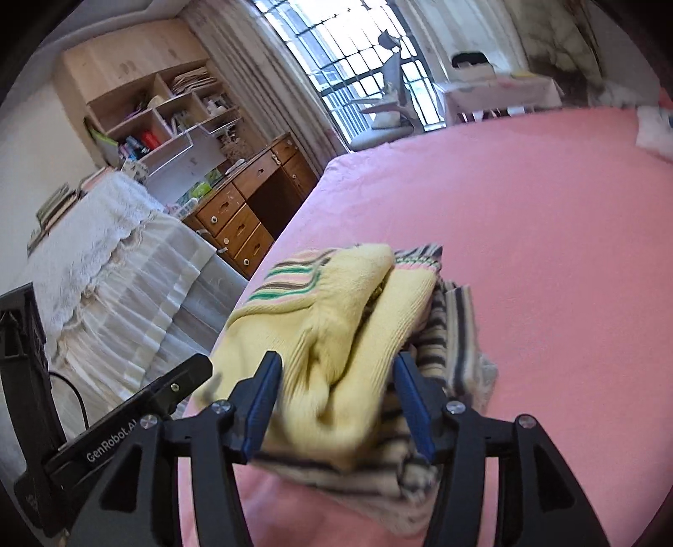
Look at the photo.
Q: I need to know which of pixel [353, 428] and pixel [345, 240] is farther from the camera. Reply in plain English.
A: Of pixel [353, 428] and pixel [345, 240], the more distant from the viewpoint is pixel [345, 240].
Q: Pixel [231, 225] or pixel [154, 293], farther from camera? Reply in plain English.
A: Between pixel [231, 225] and pixel [154, 293], the one lying at greater depth is pixel [231, 225].
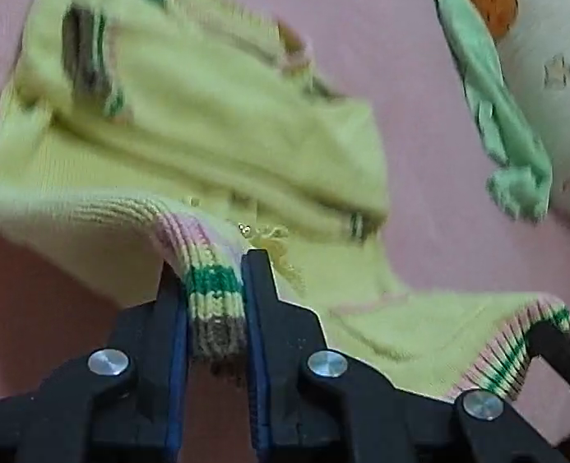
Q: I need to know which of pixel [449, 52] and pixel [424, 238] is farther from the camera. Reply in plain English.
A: Of pixel [449, 52] and pixel [424, 238], the more distant from the viewpoint is pixel [449, 52].
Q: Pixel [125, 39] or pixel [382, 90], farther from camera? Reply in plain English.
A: Between pixel [125, 39] and pixel [382, 90], the one lying at greater depth is pixel [382, 90].
